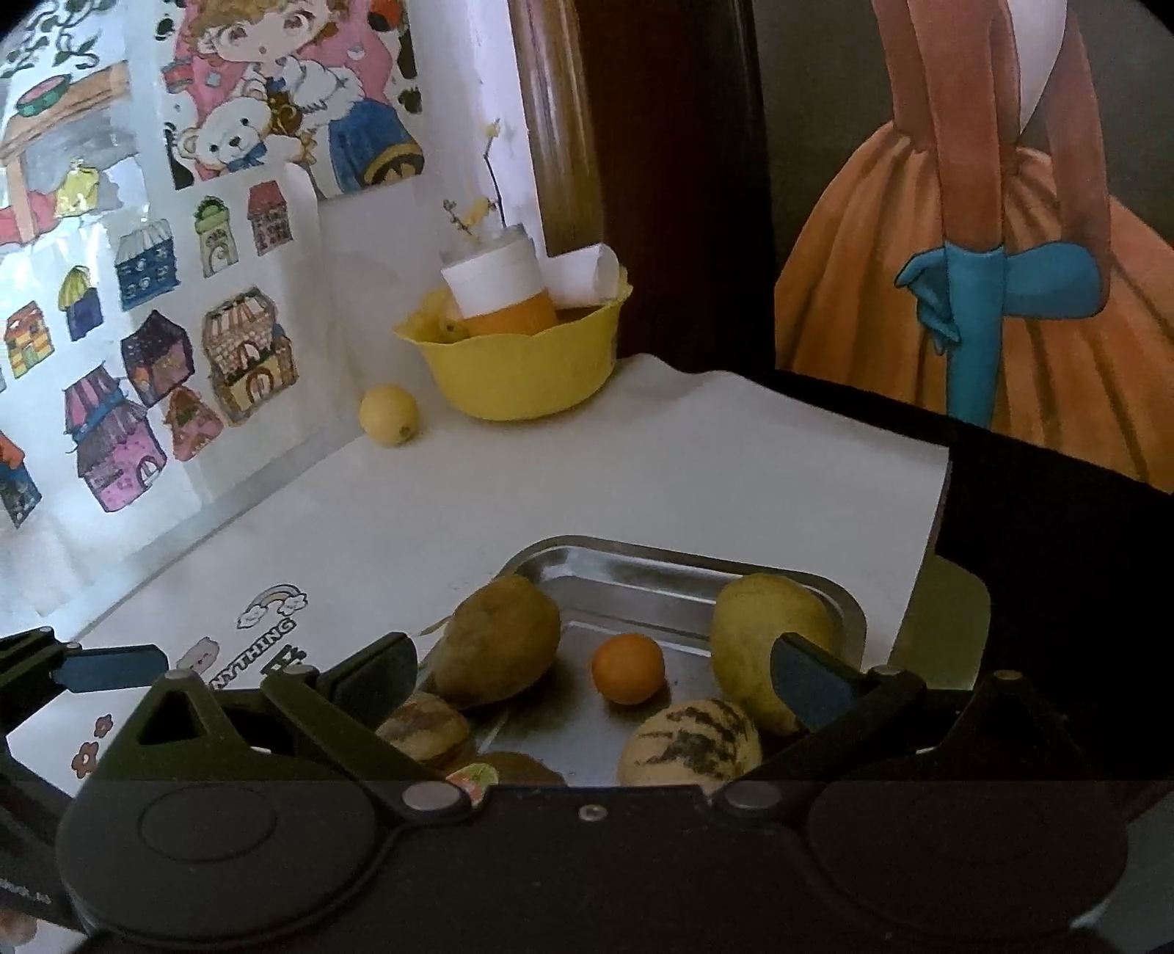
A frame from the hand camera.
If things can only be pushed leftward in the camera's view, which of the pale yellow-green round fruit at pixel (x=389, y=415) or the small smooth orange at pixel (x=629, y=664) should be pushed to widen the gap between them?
The pale yellow-green round fruit.
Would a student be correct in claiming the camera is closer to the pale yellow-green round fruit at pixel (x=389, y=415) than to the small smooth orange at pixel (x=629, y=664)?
No.
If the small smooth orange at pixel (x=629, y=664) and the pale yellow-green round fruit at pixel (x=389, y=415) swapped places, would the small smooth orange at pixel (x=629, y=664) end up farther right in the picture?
No.
